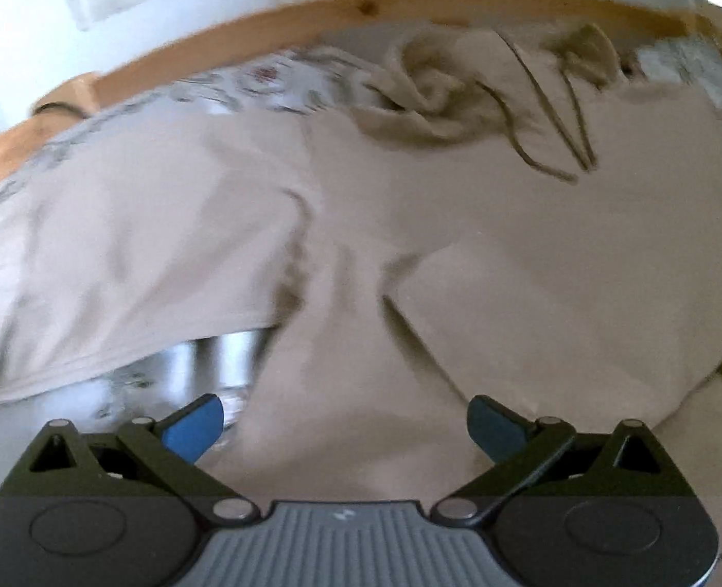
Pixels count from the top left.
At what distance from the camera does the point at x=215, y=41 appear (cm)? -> 36.6 cm
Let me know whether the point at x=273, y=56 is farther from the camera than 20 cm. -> yes
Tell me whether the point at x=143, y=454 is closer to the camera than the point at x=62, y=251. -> yes
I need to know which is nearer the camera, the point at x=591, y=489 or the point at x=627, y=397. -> the point at x=591, y=489
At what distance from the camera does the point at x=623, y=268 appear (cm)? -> 18.7 cm
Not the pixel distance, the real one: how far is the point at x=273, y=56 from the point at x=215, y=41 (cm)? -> 8.1 cm
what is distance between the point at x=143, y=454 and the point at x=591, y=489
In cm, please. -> 9.4 cm
